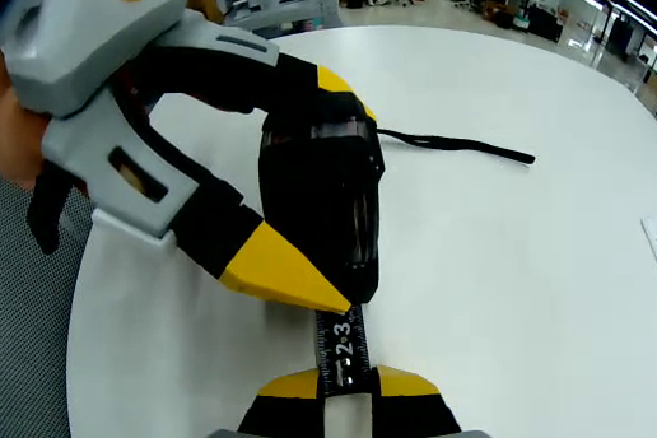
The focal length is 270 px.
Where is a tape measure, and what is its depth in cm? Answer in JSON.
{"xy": [343, 360], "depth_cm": 11.4}
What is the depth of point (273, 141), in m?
0.09
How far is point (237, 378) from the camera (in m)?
0.12
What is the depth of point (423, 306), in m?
0.14
